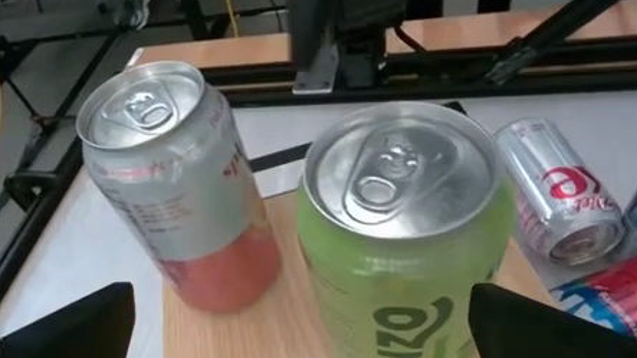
How far past the fingertips, in the pointing direction, is the green SANZO can at <406, 200>?

Approx. 0.8 inches.

Looking through the gripper camera, what's the vertical distance between the gripper's aim line and the green SANZO can at <406, 200>?

0.7 inches up.

my fingertips and the silver-and-pink can at <570, 220>: how far apart?

Approx. 12.7 inches.

Where does the green SANZO can at <406, 200> sit, left or right, with respect to the gripper?

Right.

